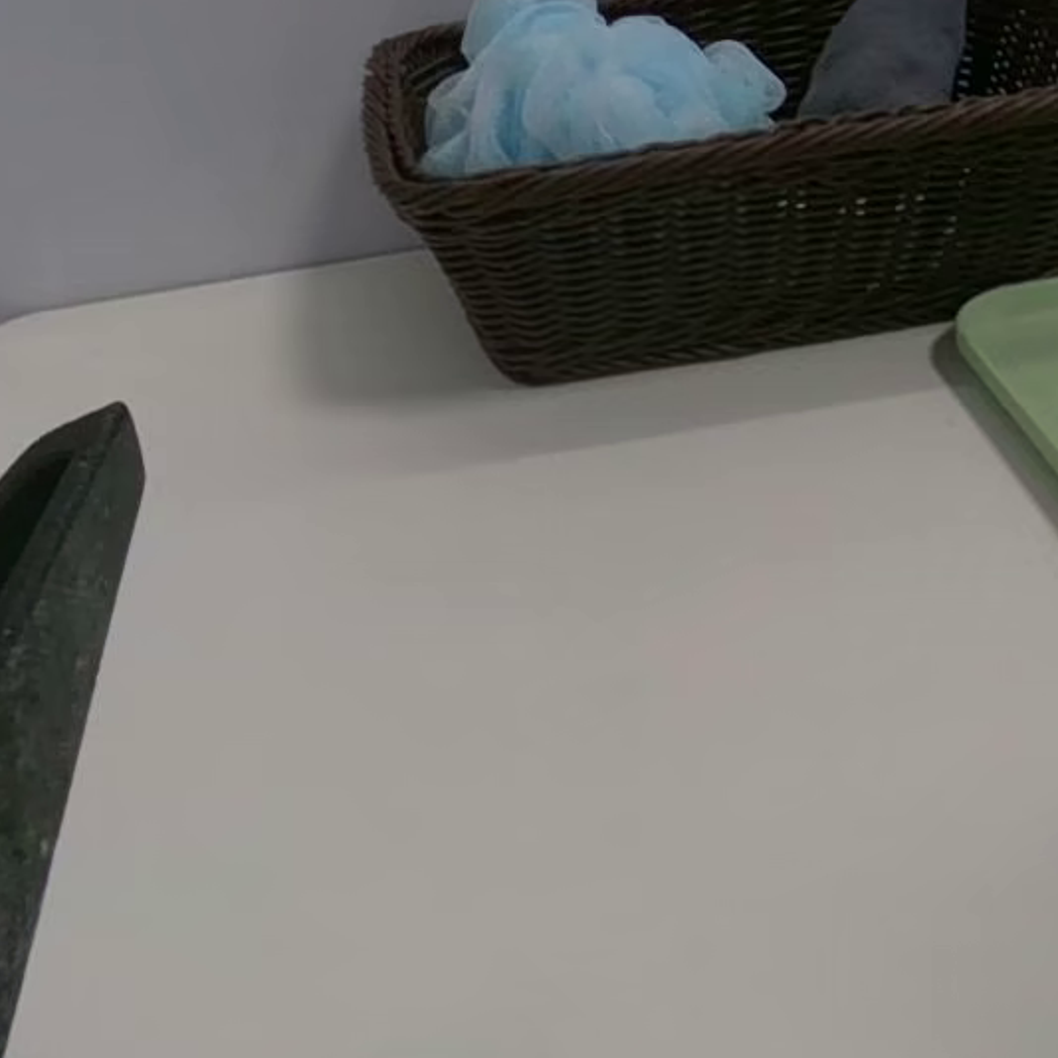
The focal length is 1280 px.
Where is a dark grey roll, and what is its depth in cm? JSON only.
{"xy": [890, 46], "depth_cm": 50.8}
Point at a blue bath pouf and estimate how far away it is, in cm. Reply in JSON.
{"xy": [577, 84], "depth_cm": 45.9}
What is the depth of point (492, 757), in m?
0.348
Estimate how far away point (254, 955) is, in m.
0.306
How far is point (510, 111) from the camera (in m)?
0.466
